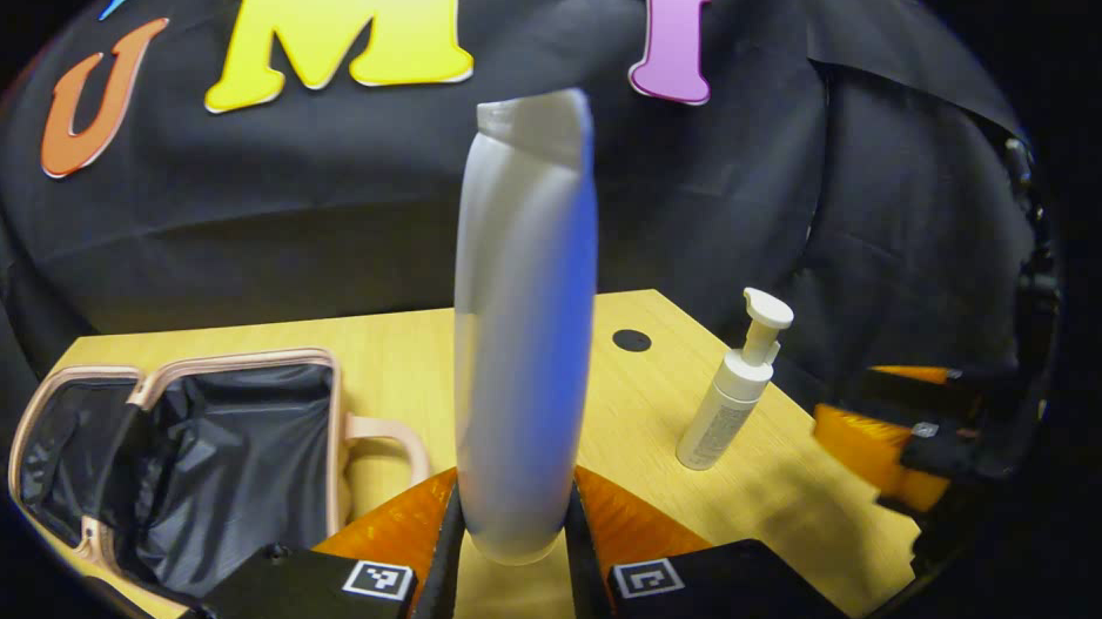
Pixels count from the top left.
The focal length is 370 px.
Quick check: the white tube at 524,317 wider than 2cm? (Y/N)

Y

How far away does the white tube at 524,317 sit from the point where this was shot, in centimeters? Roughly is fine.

8

